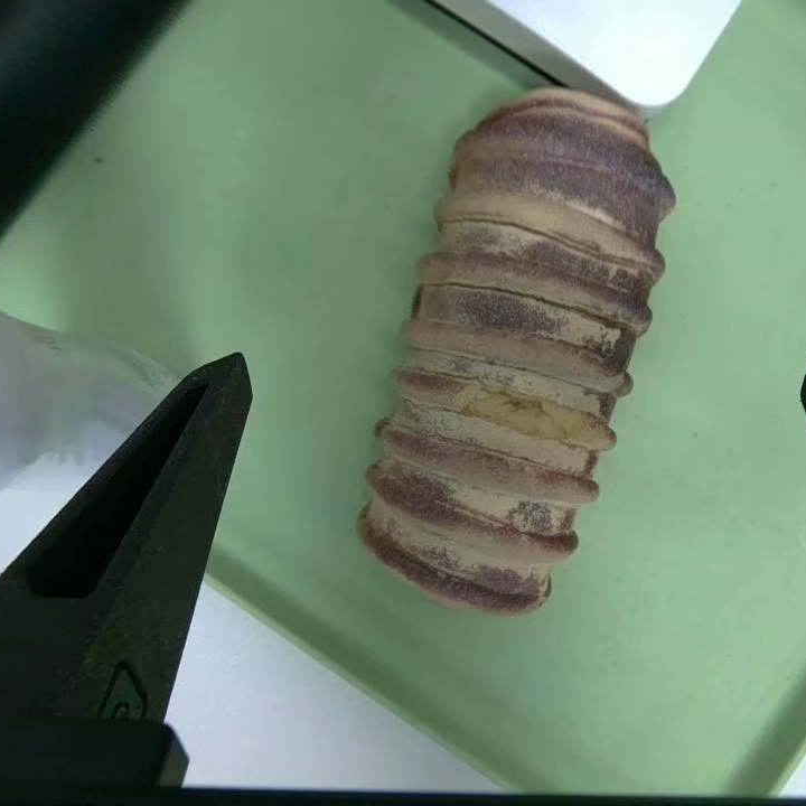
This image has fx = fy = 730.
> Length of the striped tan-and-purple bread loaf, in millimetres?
147 mm
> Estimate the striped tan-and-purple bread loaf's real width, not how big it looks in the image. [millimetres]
65 mm
